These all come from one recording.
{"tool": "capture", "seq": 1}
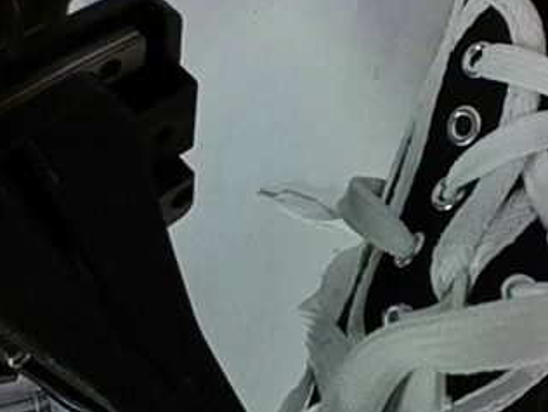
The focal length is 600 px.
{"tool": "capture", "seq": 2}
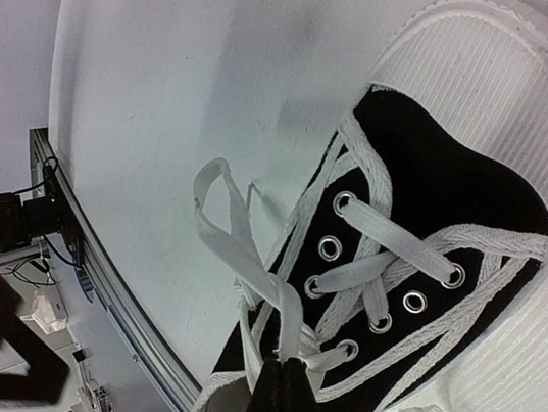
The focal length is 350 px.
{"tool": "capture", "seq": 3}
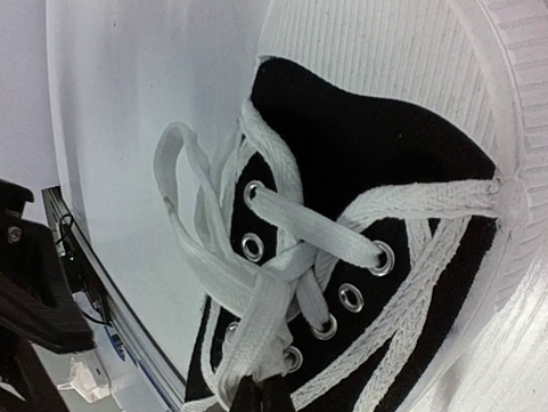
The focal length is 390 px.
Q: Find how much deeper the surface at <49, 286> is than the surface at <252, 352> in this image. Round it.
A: 2 cm
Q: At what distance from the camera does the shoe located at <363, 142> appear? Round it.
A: 9 cm
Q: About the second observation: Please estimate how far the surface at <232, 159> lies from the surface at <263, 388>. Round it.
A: 16 cm
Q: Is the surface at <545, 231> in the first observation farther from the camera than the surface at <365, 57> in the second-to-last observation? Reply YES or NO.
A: NO
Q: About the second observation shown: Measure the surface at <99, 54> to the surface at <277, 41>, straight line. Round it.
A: 27 cm
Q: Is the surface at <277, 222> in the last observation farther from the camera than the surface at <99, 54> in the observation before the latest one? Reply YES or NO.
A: NO
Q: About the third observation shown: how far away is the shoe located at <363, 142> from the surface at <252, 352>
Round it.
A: 6 cm
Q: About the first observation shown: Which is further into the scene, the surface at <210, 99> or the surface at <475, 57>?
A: the surface at <210, 99>
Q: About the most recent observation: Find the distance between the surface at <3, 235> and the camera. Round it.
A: 13 cm
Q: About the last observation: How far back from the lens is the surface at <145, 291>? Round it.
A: 39 cm
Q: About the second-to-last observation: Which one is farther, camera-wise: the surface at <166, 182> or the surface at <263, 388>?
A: the surface at <166, 182>
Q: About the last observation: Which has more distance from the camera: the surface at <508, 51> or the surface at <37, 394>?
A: the surface at <37, 394>
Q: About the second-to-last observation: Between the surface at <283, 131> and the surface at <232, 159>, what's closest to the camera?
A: the surface at <283, 131>
